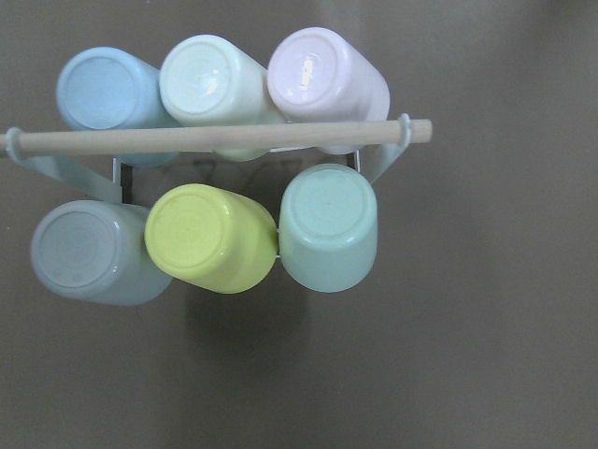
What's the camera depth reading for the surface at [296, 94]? 10.2 inches
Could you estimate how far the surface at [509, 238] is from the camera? 15.6 inches
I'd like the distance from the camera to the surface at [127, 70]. 10.9 inches
